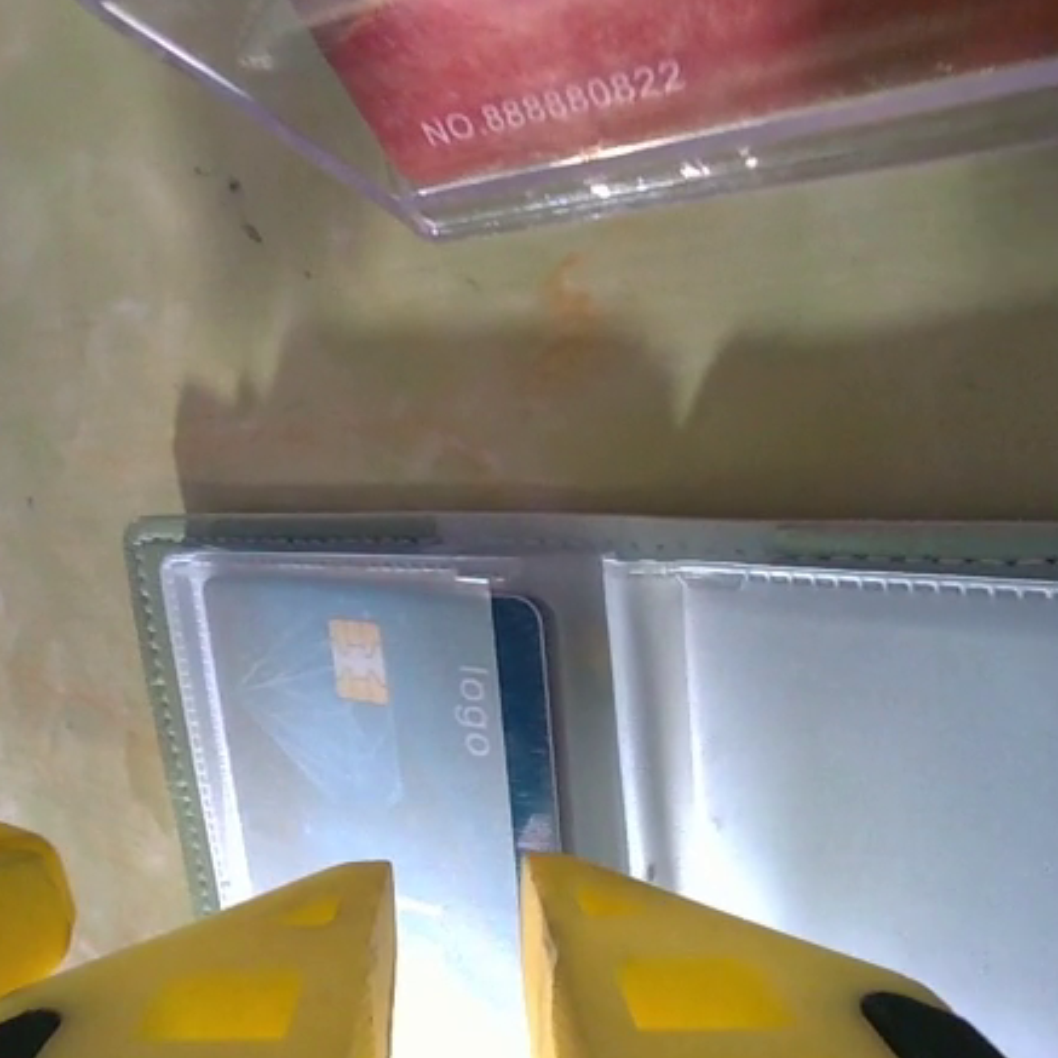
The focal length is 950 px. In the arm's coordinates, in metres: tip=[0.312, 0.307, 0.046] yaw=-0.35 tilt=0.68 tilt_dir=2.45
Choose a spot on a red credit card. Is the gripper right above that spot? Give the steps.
Red credit card: at (725, 35)
Going straight down, the gripper lands at: (564, 815)
Offset right in the picture ≈ 0.018 m
Offset up in the picture ≈ 0.079 m
Picture right, in the arm's axes = (cos(yaw), sin(yaw)) = (cos(-0.35), sin(-0.35)) = (0.939, -0.343)
Picture up, in the arm's axes = (-sin(yaw), cos(yaw)) = (0.343, 0.939)
Move = offset right * picture right + offset up * picture up = 0.018 * (0.939, -0.343) + 0.079 * (0.343, 0.939) = (0.044, 0.068) m
Target = tip + move = (0.312, 0.307) + (0.044, 0.068) = (0.356, 0.375) m
Distance to move = sqrt(0.044^2 + 0.068^2) = 0.081 m
Lined up (within 0.02 m)? 0.081 >= 0.02, so no
